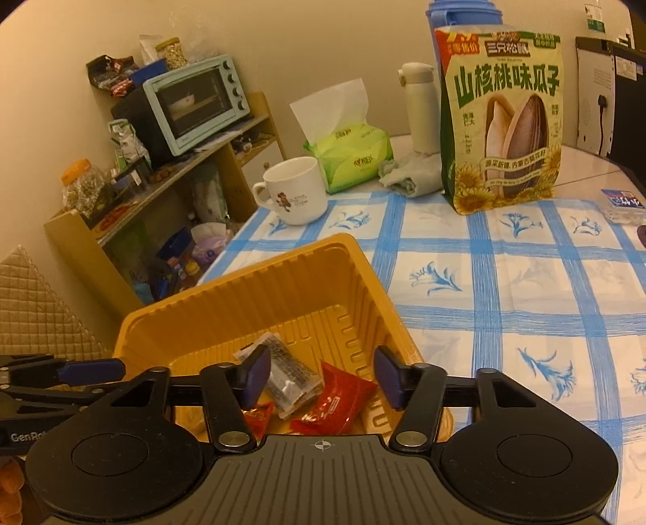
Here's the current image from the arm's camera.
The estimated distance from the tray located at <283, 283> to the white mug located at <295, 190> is 0.168 m.
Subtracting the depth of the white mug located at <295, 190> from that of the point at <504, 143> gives -0.105 m.
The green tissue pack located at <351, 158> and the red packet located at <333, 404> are 0.399 m apart.
